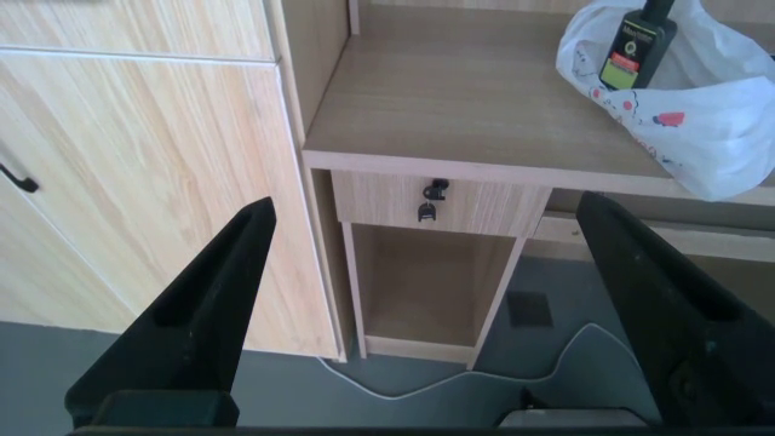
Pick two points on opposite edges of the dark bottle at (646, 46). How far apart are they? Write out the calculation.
True span ≈ 6.5 cm
Edges: (618, 32), (662, 54)
Apparent span = √((662 − 618)² + (54 − 32)²) = 49 px
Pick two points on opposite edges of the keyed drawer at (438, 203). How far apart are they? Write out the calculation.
True span ≈ 29.1 cm
Edges: (336, 196), (541, 212)
Apparent span = √((541 − 336)² + (212 − 196)²) = 206 px
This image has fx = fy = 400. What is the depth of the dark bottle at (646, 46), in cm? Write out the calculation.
Distance from the camera = focal length × true span / apparent span = 400 × 6.5 / 49 = 53.1 cm
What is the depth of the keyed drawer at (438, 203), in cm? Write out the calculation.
Distance from the camera = focal length × true span / apparent span = 400 × 29.1 / 206 = 56.5 cm
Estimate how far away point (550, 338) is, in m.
1.092
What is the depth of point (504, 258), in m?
0.693
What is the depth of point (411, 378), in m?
1.037
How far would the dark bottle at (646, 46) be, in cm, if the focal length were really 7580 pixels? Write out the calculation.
Distance from the camera = focal length × true span / apparent span = 7580 × 6.5 / 49 = 1005.5 cm
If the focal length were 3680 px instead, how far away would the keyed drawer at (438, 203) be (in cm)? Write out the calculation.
Distance from the camera = focal length × true span / apparent span = 3680 × 29.1 / 206 = 519.8 cm
